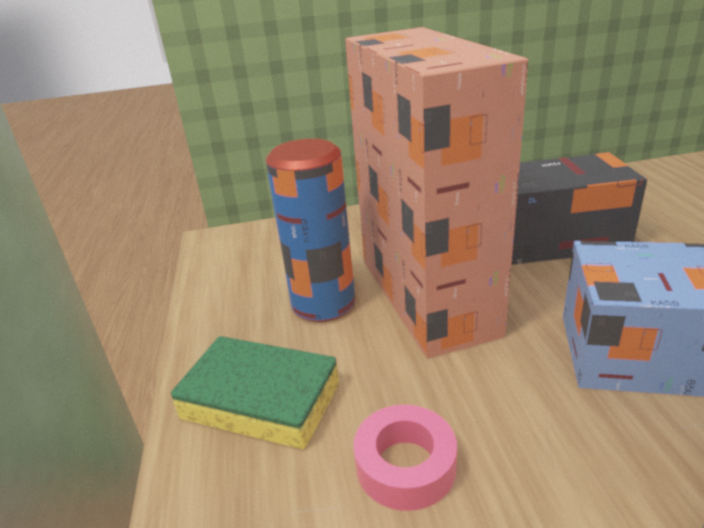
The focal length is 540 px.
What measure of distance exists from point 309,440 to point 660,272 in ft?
0.78

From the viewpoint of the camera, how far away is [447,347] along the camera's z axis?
1.244 feet

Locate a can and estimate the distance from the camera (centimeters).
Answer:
[312, 227], 37.8 centimeters

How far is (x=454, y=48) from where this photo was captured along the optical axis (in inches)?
12.95

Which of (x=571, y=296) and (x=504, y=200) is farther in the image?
(x=571, y=296)

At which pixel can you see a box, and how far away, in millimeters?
(574, 205), 447 millimeters

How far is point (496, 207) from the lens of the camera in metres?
0.33

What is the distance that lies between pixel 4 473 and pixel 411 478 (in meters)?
0.33

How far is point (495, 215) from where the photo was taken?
336mm

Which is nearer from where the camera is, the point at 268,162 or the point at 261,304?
the point at 268,162

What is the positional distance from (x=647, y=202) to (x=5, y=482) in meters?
0.62

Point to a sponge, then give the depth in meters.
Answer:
(258,390), 0.333 meters

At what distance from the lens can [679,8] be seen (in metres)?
0.82

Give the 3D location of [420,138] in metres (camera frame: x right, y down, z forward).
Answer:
(0.038, -0.070, 0.301)

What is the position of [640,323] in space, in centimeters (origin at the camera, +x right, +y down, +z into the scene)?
(16.6, 3.4, 31.1)

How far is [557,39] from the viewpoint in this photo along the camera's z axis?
0.81 meters

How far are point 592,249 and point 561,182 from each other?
107 millimetres

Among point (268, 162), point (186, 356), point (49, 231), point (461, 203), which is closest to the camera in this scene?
point (461, 203)

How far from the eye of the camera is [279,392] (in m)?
0.33

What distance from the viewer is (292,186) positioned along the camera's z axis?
1.190 ft
